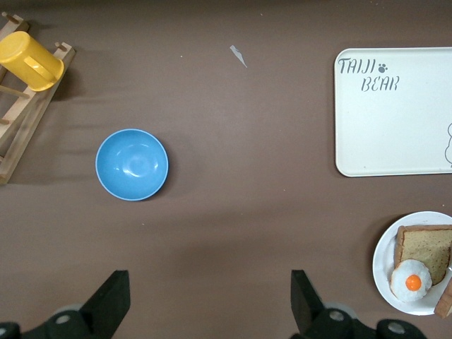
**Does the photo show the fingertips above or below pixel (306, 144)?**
below

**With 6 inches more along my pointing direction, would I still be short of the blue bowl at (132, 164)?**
yes

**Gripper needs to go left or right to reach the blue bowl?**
left

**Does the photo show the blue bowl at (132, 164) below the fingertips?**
no

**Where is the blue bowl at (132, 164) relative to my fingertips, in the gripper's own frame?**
left: 7.2 inches; up: 1.7 inches; forward: 15.2 inches

